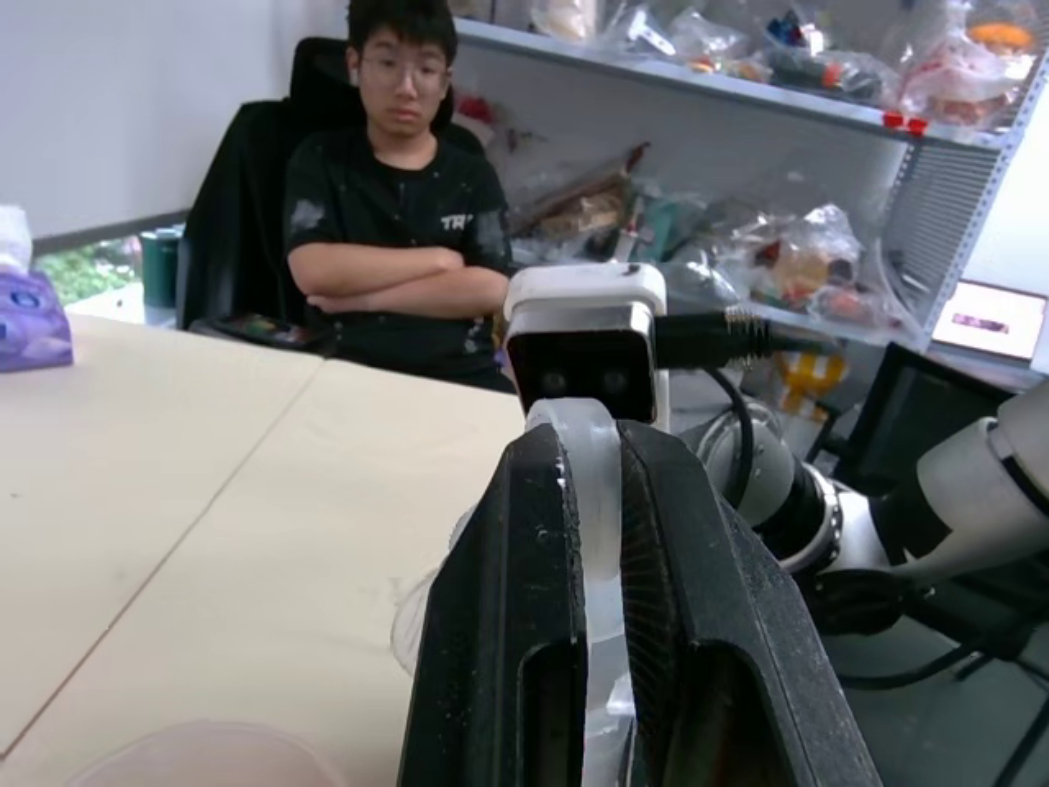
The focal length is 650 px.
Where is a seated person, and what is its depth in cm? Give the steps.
Location: (404, 195)
Endpoints: (286, 195), (504, 195)
Apparent span = 504 − 286 = 218 px
Real span ≈ 37.4 cm
Depth = focal length × real span ÷ apparent span = 650 × 37.4 ÷ 218 = 111.5 cm
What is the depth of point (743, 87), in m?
1.335
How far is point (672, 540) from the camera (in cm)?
6.8
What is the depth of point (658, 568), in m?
0.067
